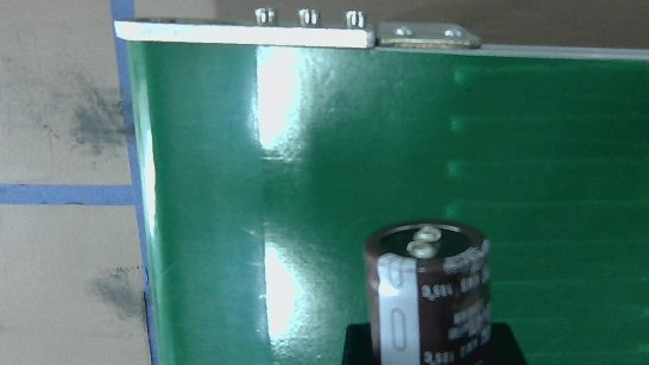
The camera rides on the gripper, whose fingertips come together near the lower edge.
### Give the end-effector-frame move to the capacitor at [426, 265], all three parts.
3 millimetres left; 37 millimetres up; 30 millimetres back.

